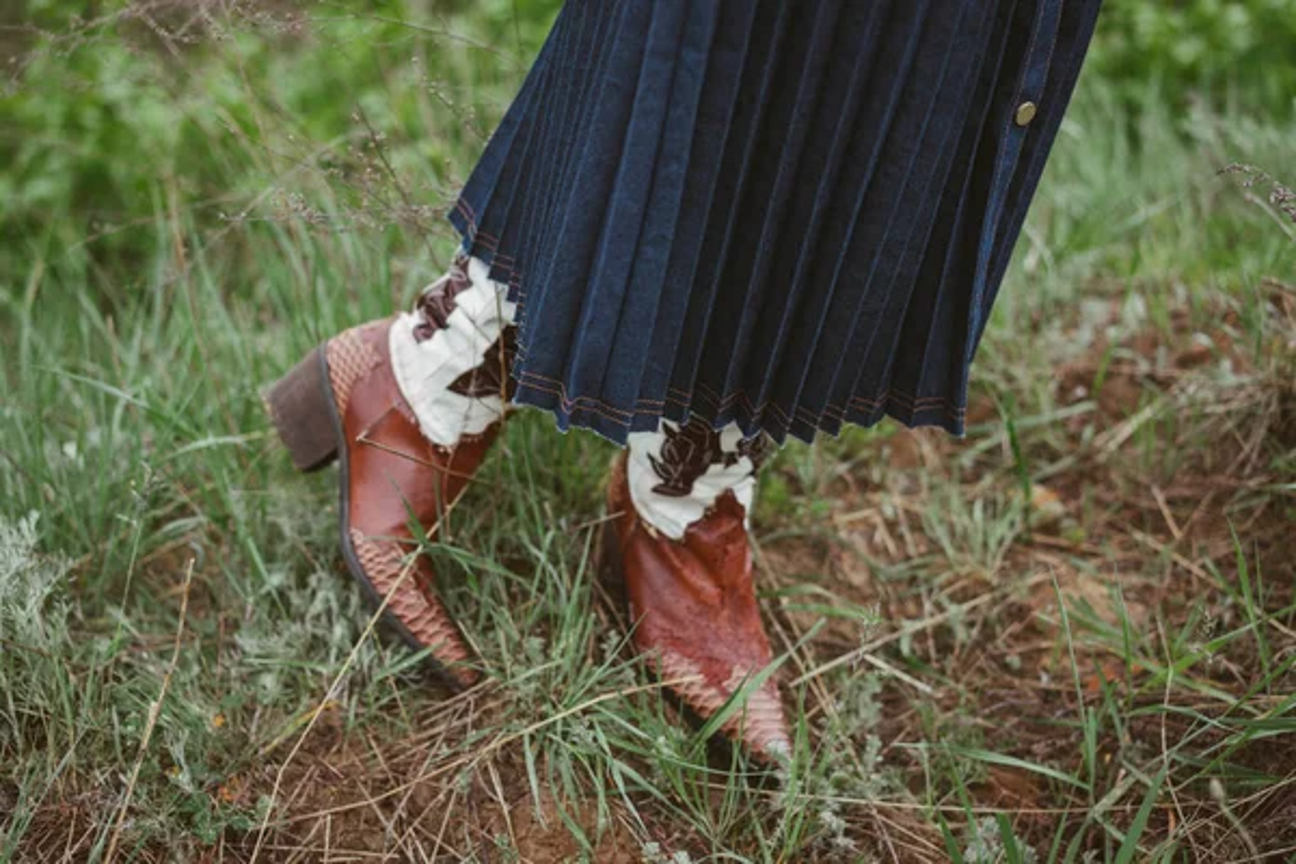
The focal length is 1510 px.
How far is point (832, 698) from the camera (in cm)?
105.7
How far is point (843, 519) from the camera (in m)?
1.230
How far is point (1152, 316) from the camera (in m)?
1.399
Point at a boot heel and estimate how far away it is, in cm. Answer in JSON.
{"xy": [305, 413], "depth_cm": 105.4}
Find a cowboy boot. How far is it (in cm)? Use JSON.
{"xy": [405, 441], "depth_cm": 101.6}
